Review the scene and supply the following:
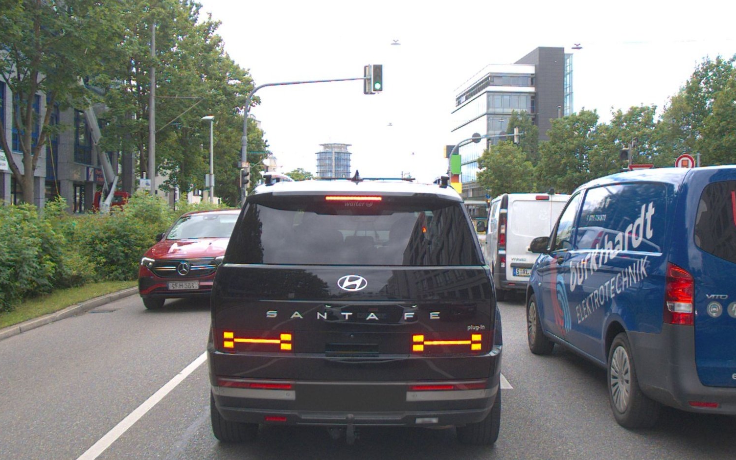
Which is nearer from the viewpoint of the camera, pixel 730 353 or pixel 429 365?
pixel 429 365

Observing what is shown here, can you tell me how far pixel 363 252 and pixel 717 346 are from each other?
236 centimetres

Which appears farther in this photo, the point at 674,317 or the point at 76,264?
the point at 76,264

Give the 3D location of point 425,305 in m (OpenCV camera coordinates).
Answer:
(0.31, 0.39, 4.32)

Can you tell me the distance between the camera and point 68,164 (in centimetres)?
4193

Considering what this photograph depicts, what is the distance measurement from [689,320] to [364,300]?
2.21 meters

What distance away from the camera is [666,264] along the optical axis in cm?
524

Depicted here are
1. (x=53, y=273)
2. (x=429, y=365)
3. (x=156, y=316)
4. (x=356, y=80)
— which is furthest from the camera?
(x=356, y=80)

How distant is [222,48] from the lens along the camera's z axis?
166ft

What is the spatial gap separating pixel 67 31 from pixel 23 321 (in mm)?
16097

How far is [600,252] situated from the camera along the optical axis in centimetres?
661

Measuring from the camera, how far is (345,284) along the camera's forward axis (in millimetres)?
4232

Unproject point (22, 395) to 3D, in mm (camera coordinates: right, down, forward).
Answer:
(-3030, 1377, 7024)

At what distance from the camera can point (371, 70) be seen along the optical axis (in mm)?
27575

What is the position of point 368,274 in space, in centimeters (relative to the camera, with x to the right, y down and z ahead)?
(0, 24, 437)

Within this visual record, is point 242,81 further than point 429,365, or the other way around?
point 242,81

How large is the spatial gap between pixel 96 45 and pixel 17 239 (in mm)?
14848

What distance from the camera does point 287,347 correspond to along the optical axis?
4.39 meters

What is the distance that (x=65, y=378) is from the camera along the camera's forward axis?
7827 mm

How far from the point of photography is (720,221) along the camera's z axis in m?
5.00

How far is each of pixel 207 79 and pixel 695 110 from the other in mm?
39122

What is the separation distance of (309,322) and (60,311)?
961cm

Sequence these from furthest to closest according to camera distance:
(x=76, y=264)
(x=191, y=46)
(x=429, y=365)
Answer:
(x=191, y=46), (x=76, y=264), (x=429, y=365)
